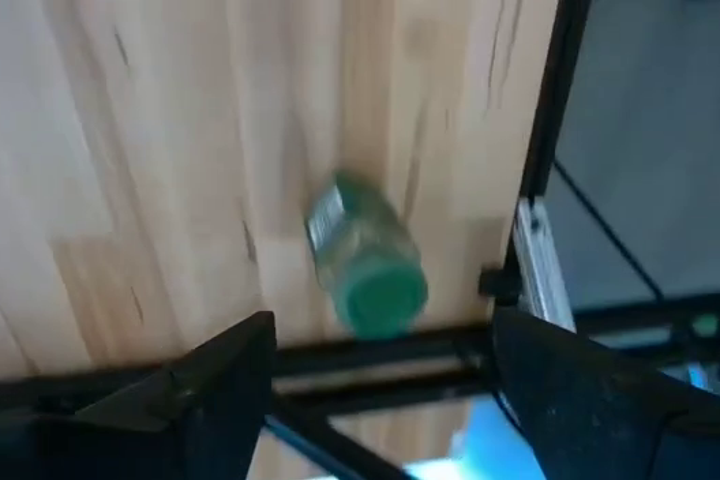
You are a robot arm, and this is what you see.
[request] Forward gap along the tool axis between gripper tips and the green-capped jar in metres? A rough figure will do. Digits only.
[reply] 0.10
[request] Is the green-capped jar on the gripper's line, within 0.038 m? True or false?
[reply] true
